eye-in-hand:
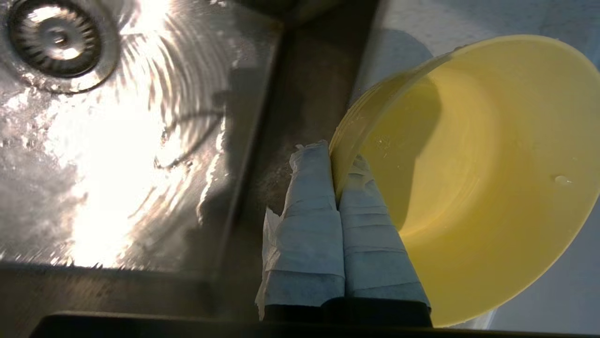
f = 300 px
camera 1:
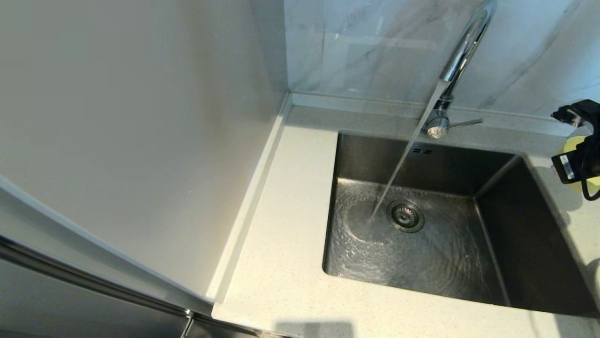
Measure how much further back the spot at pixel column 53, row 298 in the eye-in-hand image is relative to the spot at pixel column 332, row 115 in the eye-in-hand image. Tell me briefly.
About 3.2 inches.
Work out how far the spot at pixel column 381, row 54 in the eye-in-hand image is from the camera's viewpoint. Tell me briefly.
Estimated at 8.9 inches.
